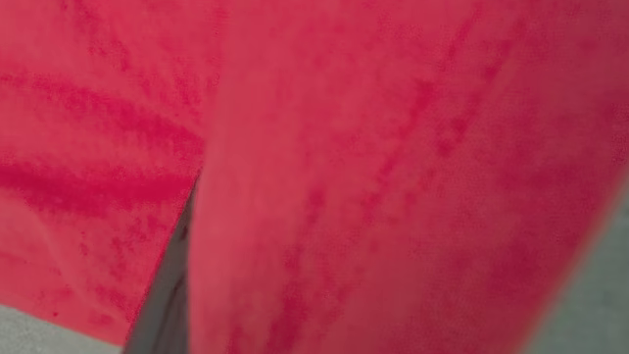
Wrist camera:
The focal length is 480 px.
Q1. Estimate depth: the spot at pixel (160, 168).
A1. approximately 0.128 meters

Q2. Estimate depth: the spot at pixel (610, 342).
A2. approximately 0.119 meters

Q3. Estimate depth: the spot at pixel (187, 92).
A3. approximately 0.122 meters

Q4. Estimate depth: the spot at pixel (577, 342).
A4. approximately 0.121 meters

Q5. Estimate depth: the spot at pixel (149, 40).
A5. approximately 0.120 meters

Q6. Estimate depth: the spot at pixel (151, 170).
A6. approximately 0.129 meters

